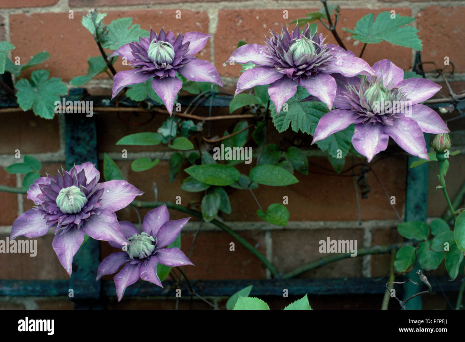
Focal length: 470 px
the pale green flower center near (71, 199) est. width (centimetres): 2.6
physical length of the purple clematis flower near (297, 65) (centimetres): 12.3
the brick near (82, 41) longest dimension (centimetres): 24.7
